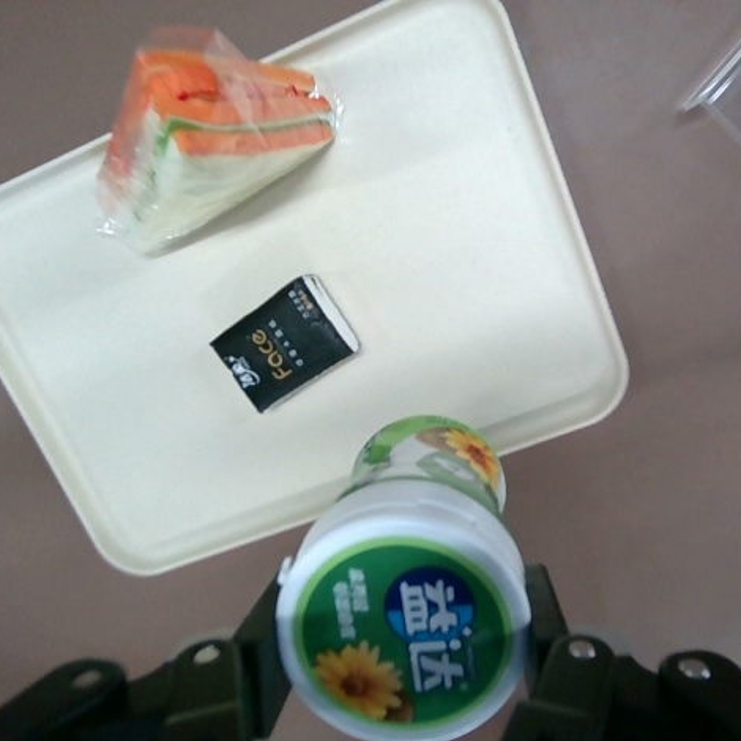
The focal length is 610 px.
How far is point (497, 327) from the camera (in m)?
0.38
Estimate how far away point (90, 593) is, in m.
0.44
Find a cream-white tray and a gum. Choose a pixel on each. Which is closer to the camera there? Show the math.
Cream-white tray: at (432, 205), depth ≈ 36.1 cm
Gum: at (407, 623), depth ≈ 12.3 cm
Comparison: 12.3 < 36.1
Closer: gum
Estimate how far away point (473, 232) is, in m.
0.36
